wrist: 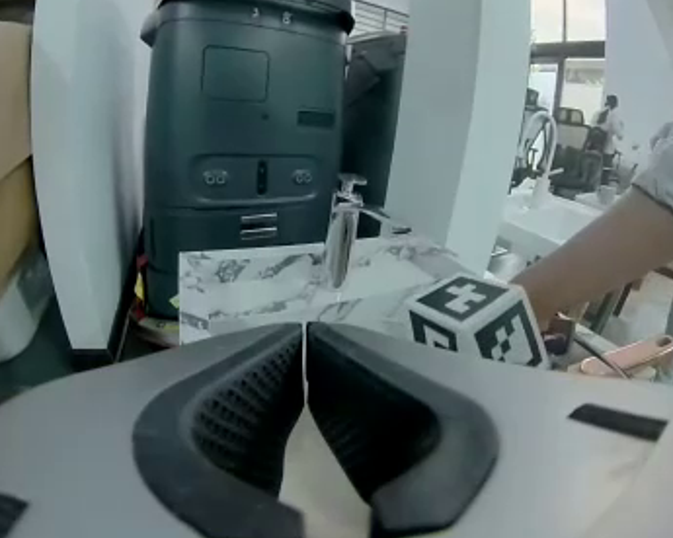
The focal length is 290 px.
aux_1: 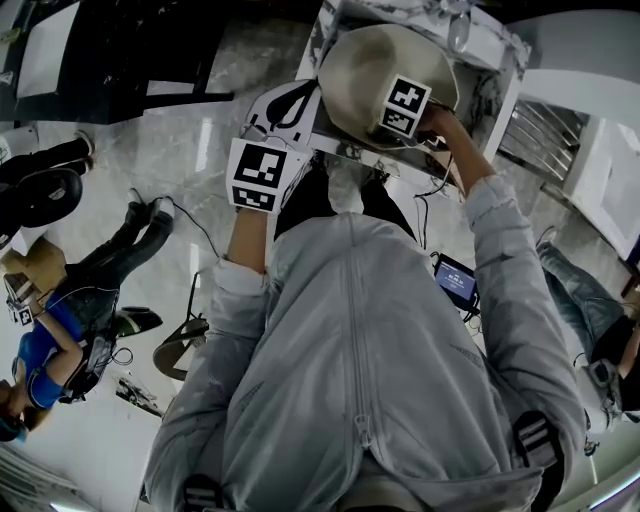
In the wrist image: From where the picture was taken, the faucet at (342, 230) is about 42.1 cm away.
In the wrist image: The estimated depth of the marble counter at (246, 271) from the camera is 43.7 cm.
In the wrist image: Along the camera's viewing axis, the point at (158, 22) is 45.2 cm out.
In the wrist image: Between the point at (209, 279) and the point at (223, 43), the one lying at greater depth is the point at (223, 43).
